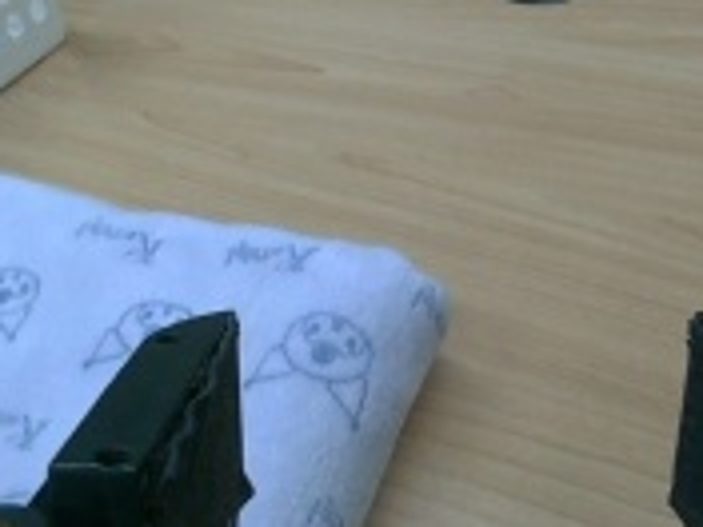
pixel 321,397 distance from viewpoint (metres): 0.192
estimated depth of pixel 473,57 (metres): 0.363
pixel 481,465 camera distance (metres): 0.215
